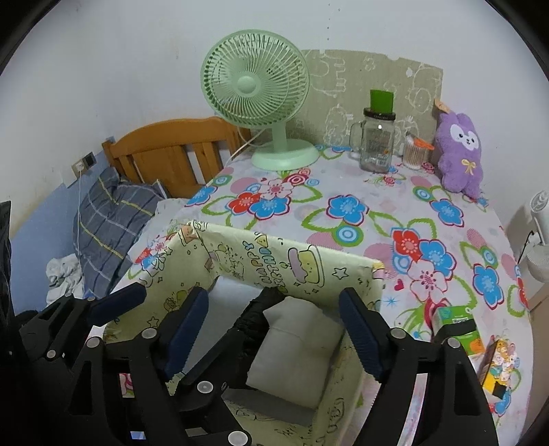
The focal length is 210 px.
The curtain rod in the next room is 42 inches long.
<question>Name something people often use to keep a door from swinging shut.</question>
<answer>A doorstop</answer>
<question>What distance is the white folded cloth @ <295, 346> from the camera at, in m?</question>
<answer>0.151</answer>
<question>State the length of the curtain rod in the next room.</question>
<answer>The curtain rod in the next room is 42 inches long.</answer>
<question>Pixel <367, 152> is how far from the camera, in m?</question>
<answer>0.399</answer>
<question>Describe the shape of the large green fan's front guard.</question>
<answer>The fan's front guard is round.</answer>
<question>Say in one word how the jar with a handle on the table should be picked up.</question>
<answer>Carefully</answer>
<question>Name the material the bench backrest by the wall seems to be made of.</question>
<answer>Wood</answer>
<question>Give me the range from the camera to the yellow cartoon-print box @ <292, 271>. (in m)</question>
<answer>0.190</answer>
